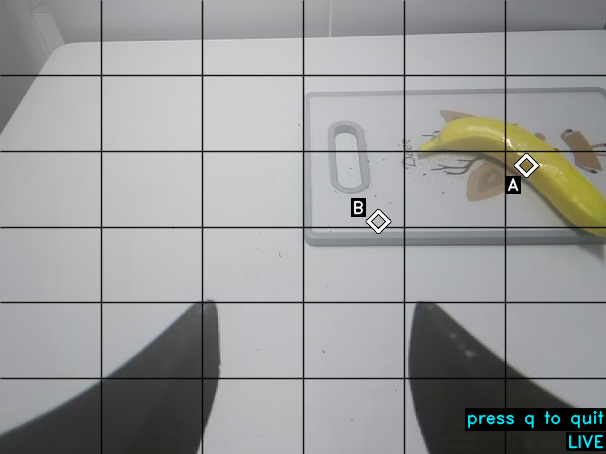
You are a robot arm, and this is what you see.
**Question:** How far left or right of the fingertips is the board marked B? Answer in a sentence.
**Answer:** Compared with the fingertips, the board marked B sits off to the side by 2.5 in right.

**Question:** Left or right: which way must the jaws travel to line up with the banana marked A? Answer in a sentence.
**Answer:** The side of the gripper that the banana marked A is on is the right.

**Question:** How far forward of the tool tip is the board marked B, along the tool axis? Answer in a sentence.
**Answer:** The gripper's remaining advance to be level with the board marked B is 11.9 in.

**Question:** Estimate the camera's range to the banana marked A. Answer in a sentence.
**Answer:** The estimated depth of the banana marked A from the camera is 17.7 in.

